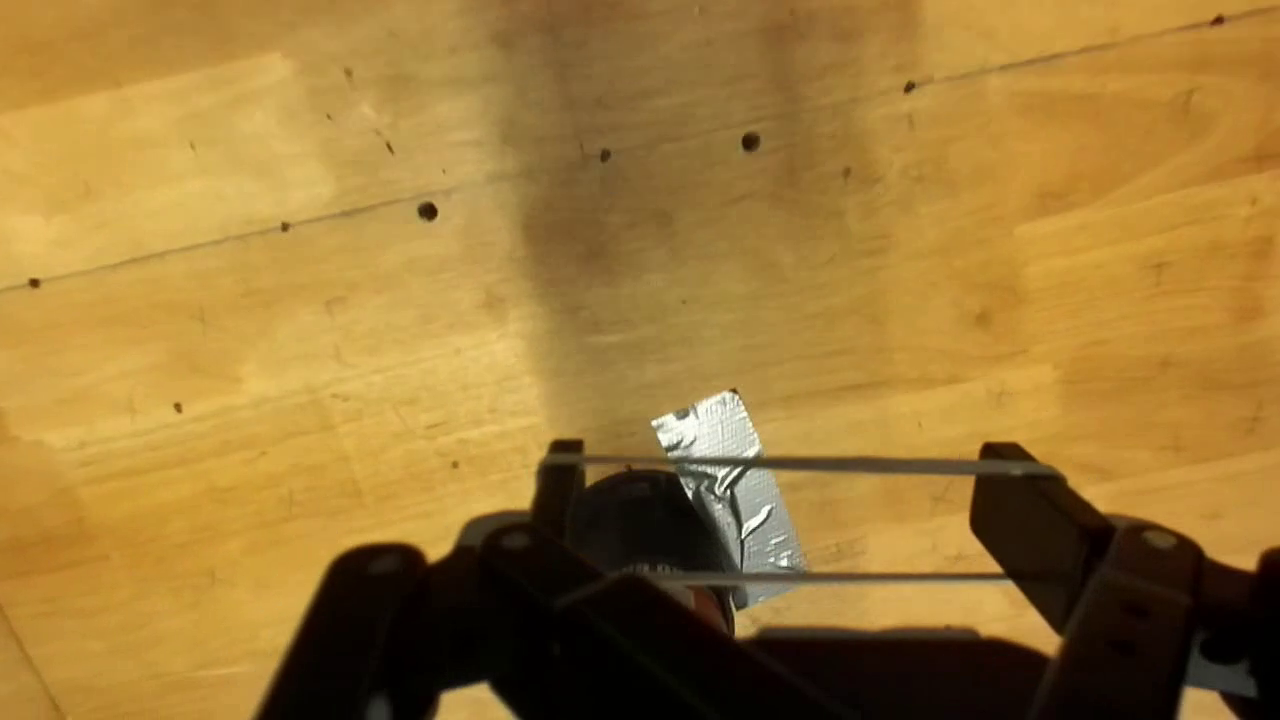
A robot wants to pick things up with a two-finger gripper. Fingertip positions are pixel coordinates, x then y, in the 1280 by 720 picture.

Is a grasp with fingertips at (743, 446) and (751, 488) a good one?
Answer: No

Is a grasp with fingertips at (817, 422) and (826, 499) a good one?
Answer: Yes

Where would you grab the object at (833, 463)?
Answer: [[816, 433], [823, 490]]

